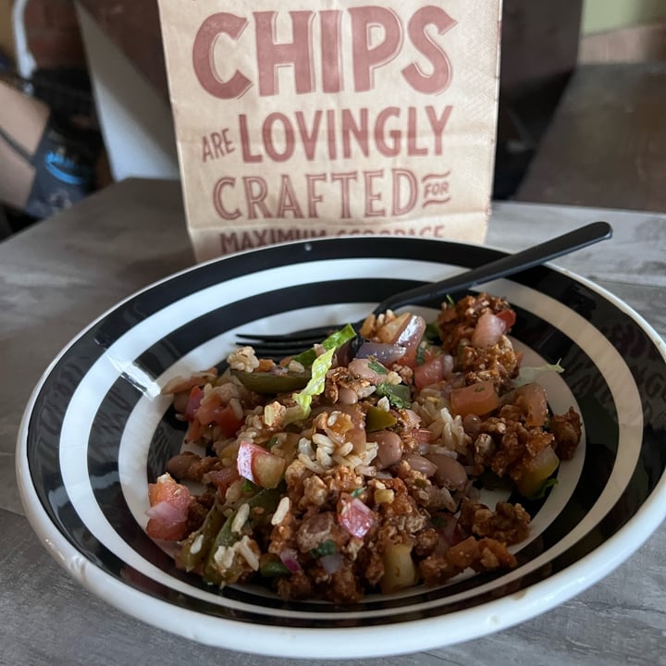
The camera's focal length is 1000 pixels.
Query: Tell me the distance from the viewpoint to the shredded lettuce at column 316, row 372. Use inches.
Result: 12.6 in, roughly.
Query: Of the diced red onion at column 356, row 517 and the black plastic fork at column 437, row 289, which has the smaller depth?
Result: The diced red onion sits closer.
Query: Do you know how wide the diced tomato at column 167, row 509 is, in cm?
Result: Just about 1.2 cm.
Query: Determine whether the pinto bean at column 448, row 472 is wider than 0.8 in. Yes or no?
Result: No
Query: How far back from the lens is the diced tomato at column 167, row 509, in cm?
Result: Roughly 30.5 cm from the viewpoint.
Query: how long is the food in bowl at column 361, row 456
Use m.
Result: Roughly 0.135 m at its longest.
